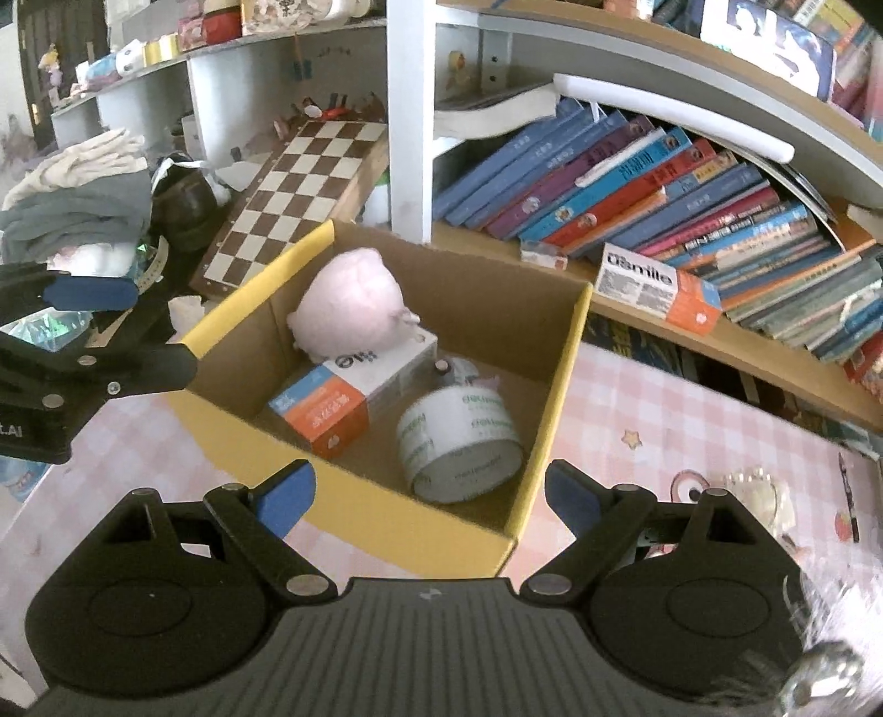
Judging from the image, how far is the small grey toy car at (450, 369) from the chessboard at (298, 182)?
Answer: 29.1 cm.
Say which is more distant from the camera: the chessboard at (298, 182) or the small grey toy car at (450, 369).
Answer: The chessboard.
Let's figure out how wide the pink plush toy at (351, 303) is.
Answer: 7.2 cm.
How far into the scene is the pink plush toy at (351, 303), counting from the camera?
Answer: 28.7 cm.
